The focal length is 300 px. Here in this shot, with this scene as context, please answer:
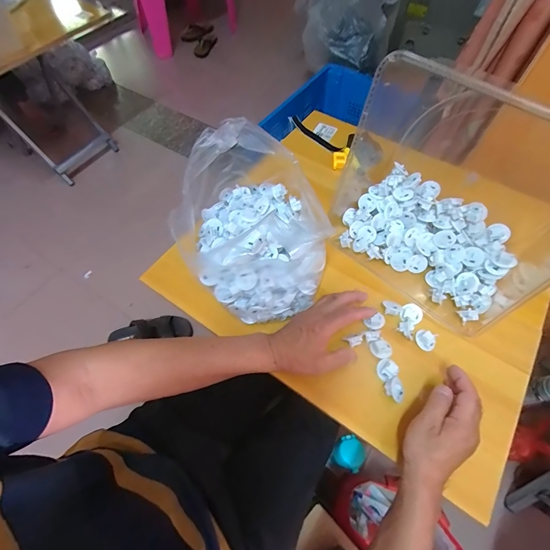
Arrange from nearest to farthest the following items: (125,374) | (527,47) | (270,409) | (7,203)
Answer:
1. (125,374)
2. (270,409)
3. (527,47)
4. (7,203)

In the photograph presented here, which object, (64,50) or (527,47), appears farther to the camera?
(64,50)

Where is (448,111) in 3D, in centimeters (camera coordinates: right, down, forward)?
(44.4, -41.9, 78.0)

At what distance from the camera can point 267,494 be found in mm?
433

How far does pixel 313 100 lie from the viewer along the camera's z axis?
131.1 cm

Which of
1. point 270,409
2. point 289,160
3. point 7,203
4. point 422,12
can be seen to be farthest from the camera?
point 422,12

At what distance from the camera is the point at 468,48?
2.455 feet

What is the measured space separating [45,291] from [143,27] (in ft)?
6.184

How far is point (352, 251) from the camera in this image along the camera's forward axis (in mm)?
553

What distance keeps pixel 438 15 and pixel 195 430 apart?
2089mm

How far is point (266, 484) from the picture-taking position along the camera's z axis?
441 millimetres

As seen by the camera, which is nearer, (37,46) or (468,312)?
(468,312)

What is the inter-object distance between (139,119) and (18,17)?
1.748 feet

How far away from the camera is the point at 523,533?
0.963 meters

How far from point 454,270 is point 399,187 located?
0.168 meters

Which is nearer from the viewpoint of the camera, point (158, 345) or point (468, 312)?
point (158, 345)

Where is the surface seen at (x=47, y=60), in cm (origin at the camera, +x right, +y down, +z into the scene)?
(-103.2, -97.3, 138.5)

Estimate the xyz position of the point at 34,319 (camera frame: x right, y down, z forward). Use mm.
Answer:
(-828, 153, 1049)

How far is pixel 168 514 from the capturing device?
1.178 feet

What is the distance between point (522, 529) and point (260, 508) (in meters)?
1.093

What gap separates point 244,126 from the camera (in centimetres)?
41.7

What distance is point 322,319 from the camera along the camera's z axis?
0.418 meters

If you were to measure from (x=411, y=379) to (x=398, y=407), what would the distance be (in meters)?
0.046
